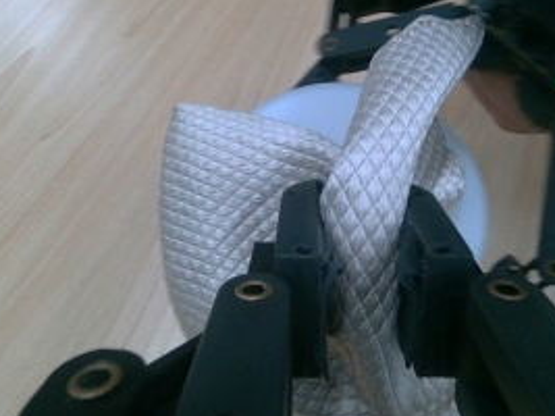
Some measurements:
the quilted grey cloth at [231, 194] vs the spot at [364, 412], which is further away quilted grey cloth at [231, 194]
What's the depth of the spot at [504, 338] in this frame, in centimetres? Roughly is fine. 6
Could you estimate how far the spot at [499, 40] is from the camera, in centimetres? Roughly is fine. 14
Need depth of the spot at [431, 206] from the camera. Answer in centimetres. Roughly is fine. 9
